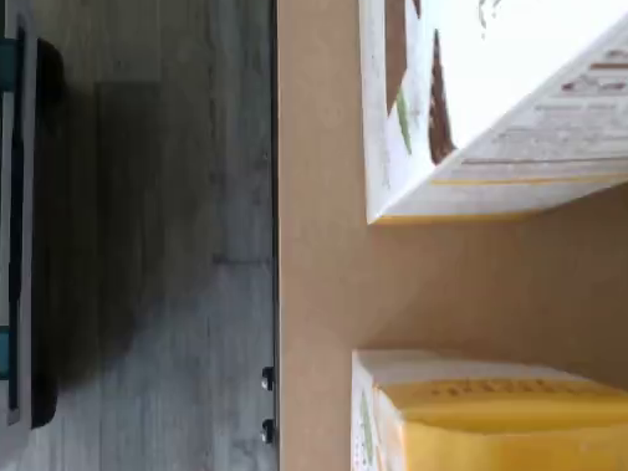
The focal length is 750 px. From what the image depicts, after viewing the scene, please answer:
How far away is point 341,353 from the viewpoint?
0.248 metres

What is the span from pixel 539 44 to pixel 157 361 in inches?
36.28

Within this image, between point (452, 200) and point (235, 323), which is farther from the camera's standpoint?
point (235, 323)

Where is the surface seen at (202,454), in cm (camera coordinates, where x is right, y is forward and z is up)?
(-14.1, 95.0, -27.5)

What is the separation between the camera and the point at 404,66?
0.159 meters

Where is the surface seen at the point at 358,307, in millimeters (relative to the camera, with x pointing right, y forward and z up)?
(15, 249, -24)

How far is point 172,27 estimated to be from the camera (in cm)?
100.0

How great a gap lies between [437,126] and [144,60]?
92.0 cm

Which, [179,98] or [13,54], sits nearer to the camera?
[13,54]

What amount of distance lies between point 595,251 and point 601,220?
0.011m

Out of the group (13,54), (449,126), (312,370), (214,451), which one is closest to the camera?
(449,126)

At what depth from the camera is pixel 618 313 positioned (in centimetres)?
25.2

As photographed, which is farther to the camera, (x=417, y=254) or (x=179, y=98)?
(x=179, y=98)

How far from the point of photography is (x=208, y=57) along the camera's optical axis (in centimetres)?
99.9

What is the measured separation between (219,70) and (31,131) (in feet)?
1.106

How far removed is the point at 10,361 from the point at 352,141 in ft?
1.487

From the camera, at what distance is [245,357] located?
3.166 feet

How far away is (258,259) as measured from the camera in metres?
0.978

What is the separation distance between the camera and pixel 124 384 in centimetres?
95.3

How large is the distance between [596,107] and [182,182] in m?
0.911

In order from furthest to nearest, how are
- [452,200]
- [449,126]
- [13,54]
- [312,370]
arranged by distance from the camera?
[13,54] > [312,370] > [452,200] > [449,126]

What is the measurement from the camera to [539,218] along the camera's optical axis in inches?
9.96

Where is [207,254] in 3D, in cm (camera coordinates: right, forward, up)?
(-13.9, 97.5, -2.4)
